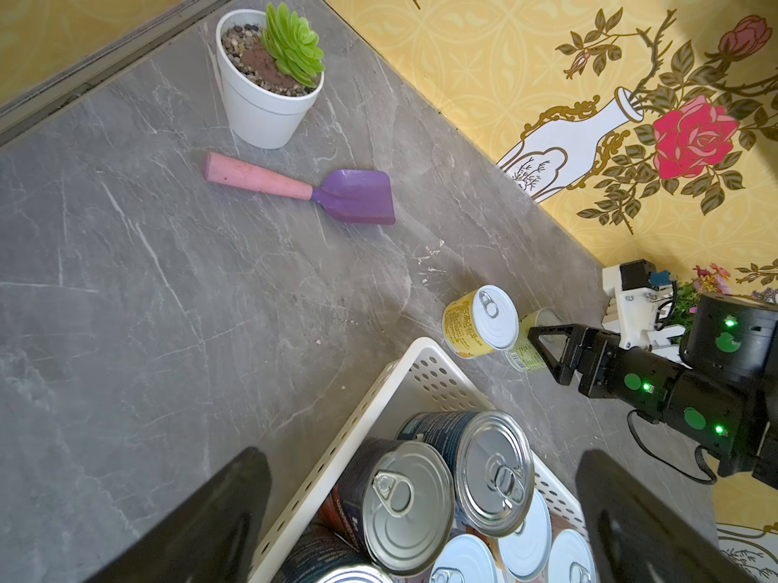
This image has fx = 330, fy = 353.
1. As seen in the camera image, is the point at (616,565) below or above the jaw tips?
Below.
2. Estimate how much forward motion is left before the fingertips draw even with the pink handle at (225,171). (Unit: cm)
About 25 cm.
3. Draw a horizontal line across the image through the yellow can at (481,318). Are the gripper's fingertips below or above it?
Below.
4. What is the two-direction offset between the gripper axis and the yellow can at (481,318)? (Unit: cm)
Right: 7 cm, down: 12 cm.
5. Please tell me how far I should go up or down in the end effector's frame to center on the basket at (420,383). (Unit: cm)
Down: 16 cm.
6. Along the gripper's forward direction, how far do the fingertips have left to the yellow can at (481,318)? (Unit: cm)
About 26 cm.
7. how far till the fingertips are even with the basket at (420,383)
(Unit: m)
About 0.21 m.
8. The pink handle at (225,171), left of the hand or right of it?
Left.
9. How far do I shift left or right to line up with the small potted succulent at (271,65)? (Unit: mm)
Left: 136 mm.
